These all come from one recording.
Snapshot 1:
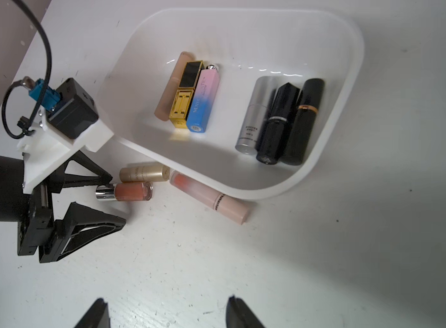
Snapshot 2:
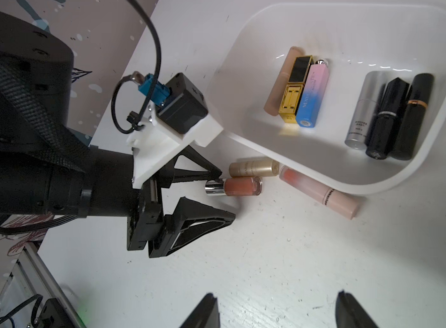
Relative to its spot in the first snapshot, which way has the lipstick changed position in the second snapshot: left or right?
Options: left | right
right
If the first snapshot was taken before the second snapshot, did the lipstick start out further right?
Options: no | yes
no
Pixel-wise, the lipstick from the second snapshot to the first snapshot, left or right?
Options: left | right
left
